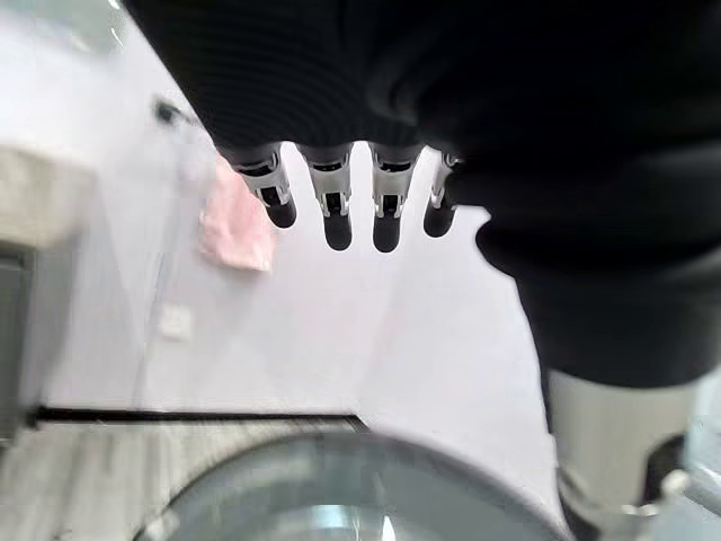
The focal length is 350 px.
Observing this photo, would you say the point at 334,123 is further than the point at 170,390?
No

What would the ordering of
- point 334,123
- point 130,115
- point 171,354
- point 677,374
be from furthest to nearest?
1. point 171,354
2. point 130,115
3. point 334,123
4. point 677,374

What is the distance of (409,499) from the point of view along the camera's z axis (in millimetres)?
276

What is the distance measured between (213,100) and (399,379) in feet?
4.315

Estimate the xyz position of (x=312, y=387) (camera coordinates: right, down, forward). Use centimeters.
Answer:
(-21.4, 37.2, 136.2)

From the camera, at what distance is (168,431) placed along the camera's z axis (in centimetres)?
106.0

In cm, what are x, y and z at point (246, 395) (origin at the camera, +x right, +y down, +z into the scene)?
(-43.3, 37.0, 125.4)

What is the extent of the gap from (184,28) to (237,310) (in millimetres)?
1182

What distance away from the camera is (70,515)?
2.323ft

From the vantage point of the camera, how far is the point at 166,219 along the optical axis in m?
1.017

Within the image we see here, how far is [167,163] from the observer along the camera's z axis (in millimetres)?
980

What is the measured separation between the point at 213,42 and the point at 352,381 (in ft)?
4.703

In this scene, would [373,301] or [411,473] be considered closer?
[411,473]

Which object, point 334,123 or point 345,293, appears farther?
point 345,293

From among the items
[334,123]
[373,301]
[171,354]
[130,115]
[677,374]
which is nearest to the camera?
[677,374]

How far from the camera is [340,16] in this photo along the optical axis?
6.1cm

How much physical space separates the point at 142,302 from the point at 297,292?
1.513 feet

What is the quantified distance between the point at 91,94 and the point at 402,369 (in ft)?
3.986

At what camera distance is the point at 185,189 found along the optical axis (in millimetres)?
1016

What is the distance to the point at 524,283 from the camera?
71 mm

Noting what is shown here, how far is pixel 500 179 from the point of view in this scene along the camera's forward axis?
0.201ft

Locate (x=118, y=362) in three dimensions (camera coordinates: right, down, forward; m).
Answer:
(-0.744, 0.214, 1.058)

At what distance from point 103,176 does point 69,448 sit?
27.41 inches
